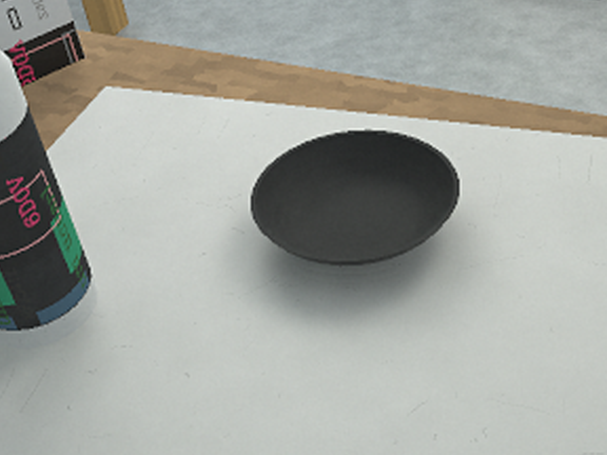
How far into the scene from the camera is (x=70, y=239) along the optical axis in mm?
491

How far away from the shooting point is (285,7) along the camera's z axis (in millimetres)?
2681

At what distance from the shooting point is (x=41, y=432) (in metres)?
0.456

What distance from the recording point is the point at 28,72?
728mm

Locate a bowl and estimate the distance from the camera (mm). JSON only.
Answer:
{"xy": [355, 196], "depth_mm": 564}

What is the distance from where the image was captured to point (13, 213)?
1.471 feet

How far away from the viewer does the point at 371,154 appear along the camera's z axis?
0.578 meters

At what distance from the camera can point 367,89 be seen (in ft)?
2.177

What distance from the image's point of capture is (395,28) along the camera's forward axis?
98.66 inches
